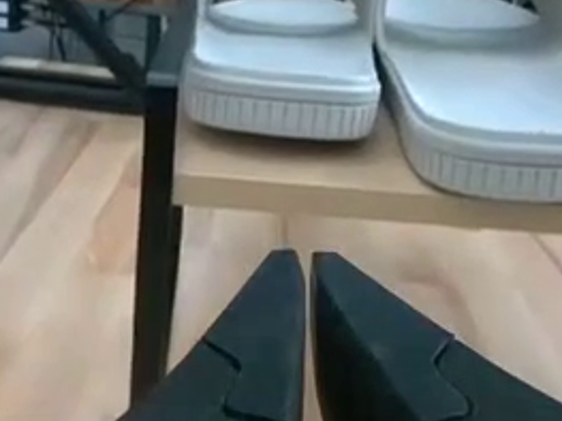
Of the spot at pixel column 270, row 90 and the spot at pixel column 451, row 323, the more distant from the viewpoint is the spot at pixel column 451, row 323.
Of the spot at pixel column 413, row 257 and the spot at pixel column 157, row 268, the more distant from the viewpoint is the spot at pixel column 413, row 257.
Of the spot at pixel column 225, row 139 and the spot at pixel column 505, row 291, the more distant from the viewpoint is the spot at pixel column 505, row 291.
From the lens, the spot at pixel column 473, row 154 is about 24 cm away.
As the crow flies, the spot at pixel column 270, row 90 to the spot at pixel column 157, row 268 is 8 cm.
